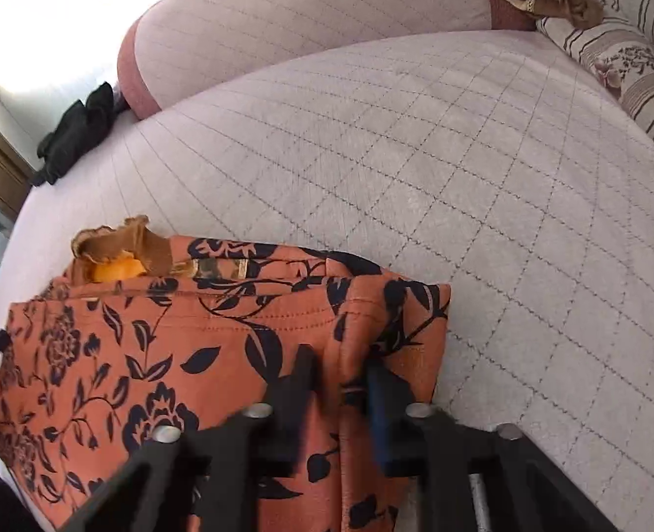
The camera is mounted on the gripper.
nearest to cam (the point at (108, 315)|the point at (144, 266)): The point at (108, 315).
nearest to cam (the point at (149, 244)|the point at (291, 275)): The point at (291, 275).
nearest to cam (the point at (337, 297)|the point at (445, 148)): The point at (337, 297).
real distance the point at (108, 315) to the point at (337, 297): 6.6 in.
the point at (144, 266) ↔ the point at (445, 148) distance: 9.6 in.
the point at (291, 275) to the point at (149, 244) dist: 5.0 in.
